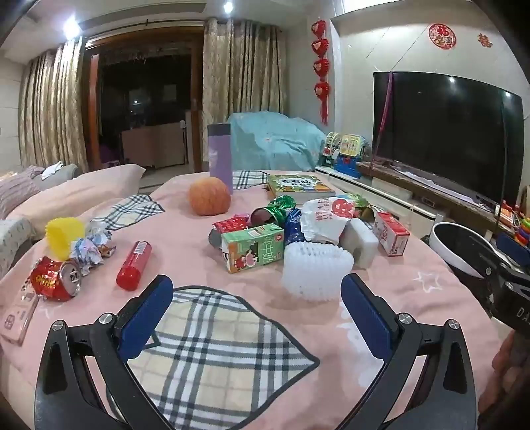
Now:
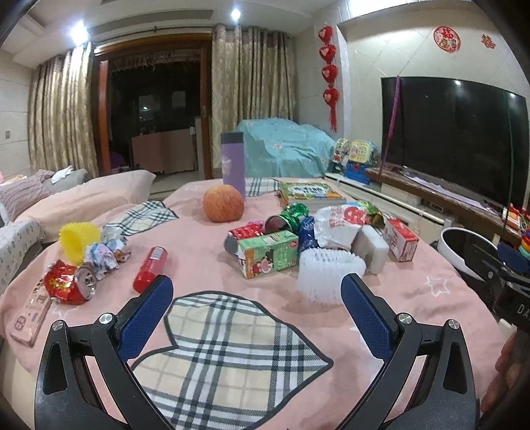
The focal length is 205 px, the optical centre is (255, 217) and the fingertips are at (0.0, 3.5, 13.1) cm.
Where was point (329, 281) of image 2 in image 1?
[316, 276]
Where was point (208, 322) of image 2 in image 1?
[191, 319]
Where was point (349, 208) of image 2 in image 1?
[337, 201]
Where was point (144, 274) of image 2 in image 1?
[128, 269]
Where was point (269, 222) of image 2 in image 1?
[255, 215]
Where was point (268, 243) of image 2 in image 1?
[252, 236]
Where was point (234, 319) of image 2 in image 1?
[217, 315]
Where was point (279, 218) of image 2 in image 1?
[265, 210]
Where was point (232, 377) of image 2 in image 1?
[215, 376]
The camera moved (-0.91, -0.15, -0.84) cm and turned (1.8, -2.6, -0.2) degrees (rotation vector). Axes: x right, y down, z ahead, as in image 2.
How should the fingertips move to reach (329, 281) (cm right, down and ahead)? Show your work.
In image 1: (316, 276)
Lens distortion: small
Without the rotation = (316, 276) rotated by (-1.8, 2.6, 0.2) degrees = (327, 284)
Parallax in y = 284 - 281 = 3 px, too small to triangulate
Depth ~ 20.7 cm
Right of the camera ~ 8.2 cm
Down from the camera ~ 7.1 cm
Offset = (right, down, depth) - fingertips = (8.2, 7.1, 20.7) - (0.0, 3.5, 13.1) = (8.2, 3.6, 7.6) cm
Would closing now pinch that exact spot? no
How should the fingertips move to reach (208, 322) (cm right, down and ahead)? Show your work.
In image 1: (191, 319)
Lens distortion: too large to triangulate
Depth ~ 20.2 cm
Right of the camera ~ -5.1 cm
Down from the camera ~ 11.8 cm
Offset = (right, down, depth) - fingertips = (-5.1, 11.8, 20.2) - (0.0, 3.5, 13.1) = (-5.1, 8.3, 7.1) cm
Would closing now pinch that exact spot? no
